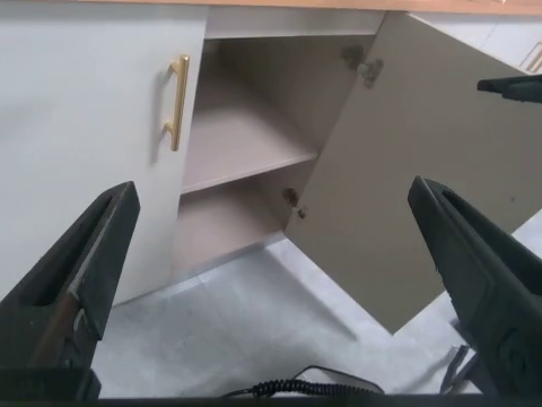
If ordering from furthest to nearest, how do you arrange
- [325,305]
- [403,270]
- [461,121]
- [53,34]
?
1. [325,305]
2. [403,270]
3. [461,121]
4. [53,34]

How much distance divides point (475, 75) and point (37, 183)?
0.67m

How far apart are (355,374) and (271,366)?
0.24 meters

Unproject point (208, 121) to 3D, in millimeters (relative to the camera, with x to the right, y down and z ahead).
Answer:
(-149, -193, 858)

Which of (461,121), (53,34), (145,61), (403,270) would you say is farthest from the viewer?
(403,270)

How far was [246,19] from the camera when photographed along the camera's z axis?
471 mm

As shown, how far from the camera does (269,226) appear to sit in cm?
107.1

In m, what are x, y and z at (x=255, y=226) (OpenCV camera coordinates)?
(-0.046, 0.067, 1.054)

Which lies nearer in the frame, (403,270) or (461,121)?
(461,121)

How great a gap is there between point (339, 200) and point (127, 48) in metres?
0.61

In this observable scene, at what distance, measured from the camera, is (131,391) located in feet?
2.57

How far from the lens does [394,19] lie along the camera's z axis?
0.66m

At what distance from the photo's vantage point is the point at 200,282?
1.00 meters

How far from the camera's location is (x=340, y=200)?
886mm

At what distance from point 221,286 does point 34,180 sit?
25.42 inches

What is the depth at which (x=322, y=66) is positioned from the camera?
0.81 meters

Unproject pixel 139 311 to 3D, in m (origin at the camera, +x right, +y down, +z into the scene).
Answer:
(-0.332, 0.272, 0.899)

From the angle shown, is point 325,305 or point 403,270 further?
point 325,305

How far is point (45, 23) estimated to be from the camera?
0.33m

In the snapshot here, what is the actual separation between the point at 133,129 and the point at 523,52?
1.16 m

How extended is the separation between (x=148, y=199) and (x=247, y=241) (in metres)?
0.44

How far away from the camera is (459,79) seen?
2.029 ft

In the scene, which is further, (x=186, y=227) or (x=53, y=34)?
(x=186, y=227)
